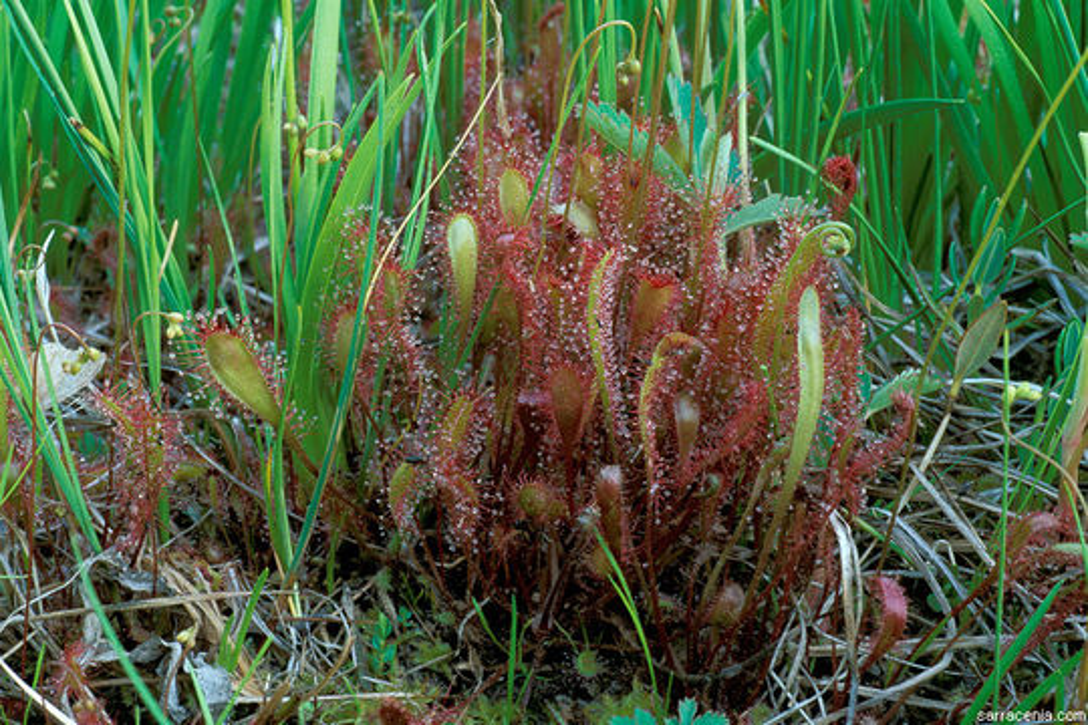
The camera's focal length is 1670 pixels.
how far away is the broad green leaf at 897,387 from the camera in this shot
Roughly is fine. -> 0.29 m
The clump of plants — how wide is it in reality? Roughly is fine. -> 0.09 m
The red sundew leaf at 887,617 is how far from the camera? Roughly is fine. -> 0.27 m
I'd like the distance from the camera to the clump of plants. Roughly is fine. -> 0.28 m
